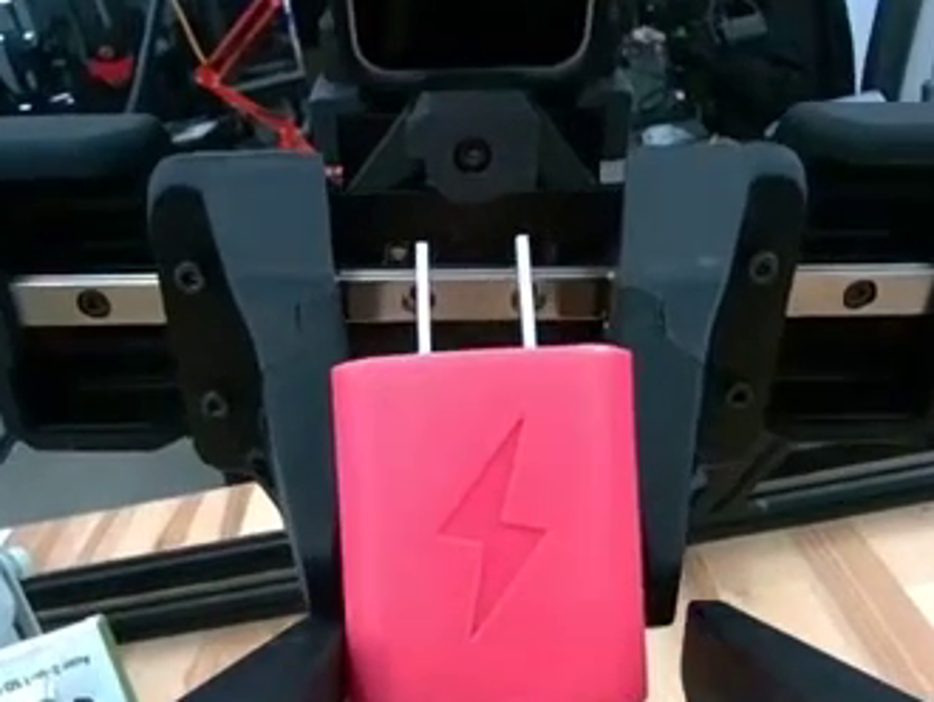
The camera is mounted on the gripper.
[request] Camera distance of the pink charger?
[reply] 0.095 meters
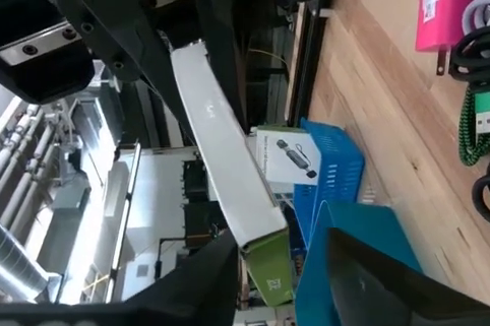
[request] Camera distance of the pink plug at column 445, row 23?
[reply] 0.200 meters
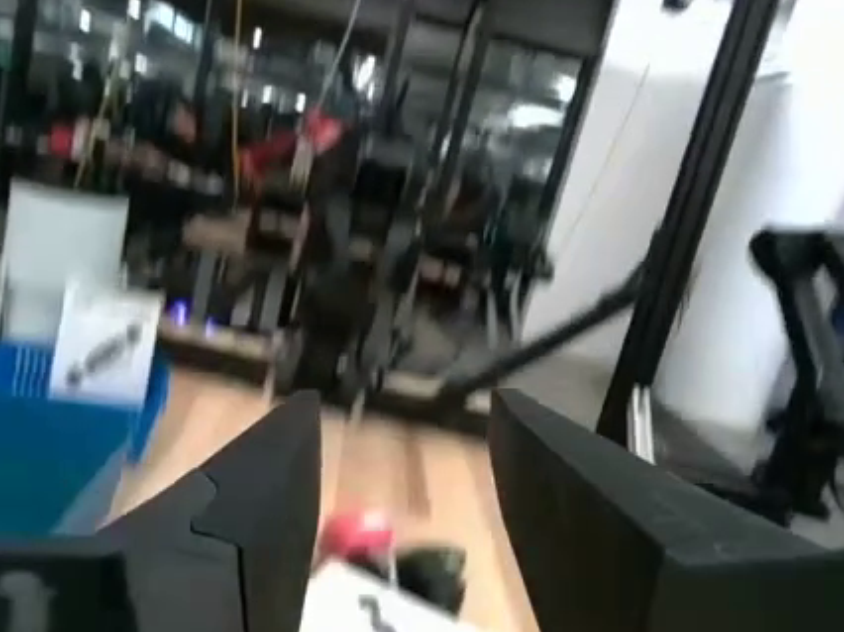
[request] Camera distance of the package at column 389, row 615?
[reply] 0.343 meters
